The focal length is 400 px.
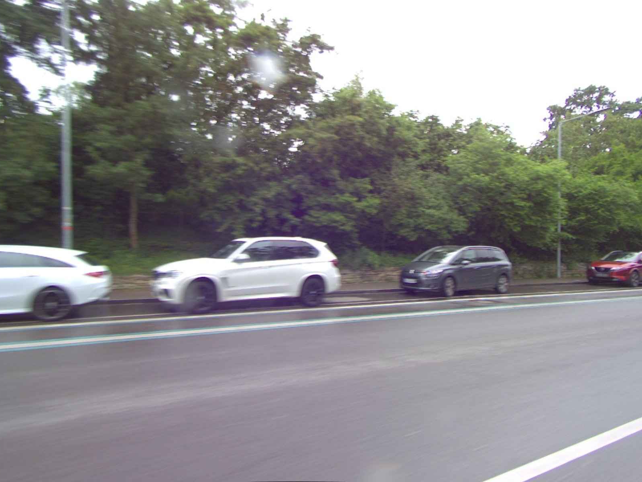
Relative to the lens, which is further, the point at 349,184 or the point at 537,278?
the point at 537,278

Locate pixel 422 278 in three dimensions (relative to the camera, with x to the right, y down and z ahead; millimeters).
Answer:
(3232, 1141, 12872)

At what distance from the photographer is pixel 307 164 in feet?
58.7

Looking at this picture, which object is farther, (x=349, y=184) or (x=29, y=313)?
(x=349, y=184)

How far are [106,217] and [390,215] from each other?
37.6 ft

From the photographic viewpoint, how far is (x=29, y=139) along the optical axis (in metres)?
10.9

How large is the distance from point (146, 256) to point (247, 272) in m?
5.99

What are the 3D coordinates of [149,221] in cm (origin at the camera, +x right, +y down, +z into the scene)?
(-719, -78, 1618)

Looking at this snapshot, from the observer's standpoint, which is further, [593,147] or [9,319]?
[593,147]

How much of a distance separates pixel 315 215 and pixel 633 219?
20762 millimetres

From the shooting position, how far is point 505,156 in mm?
17905

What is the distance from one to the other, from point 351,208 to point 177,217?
7.71m

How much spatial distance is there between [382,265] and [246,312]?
904cm

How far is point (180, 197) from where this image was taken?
17610 millimetres

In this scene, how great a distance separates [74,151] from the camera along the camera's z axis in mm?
14066

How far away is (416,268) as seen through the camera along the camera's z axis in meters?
13.2

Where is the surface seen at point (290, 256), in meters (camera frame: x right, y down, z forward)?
(-0.80, 0.39, 10.03)

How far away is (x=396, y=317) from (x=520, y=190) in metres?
13.6

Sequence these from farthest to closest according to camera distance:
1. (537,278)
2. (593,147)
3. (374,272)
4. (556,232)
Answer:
1. (593,147)
2. (556,232)
3. (537,278)
4. (374,272)

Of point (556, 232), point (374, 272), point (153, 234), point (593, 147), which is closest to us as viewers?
point (153, 234)

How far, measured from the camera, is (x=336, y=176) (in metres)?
15.6

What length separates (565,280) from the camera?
19962mm

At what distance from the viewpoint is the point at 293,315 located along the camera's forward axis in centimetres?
990
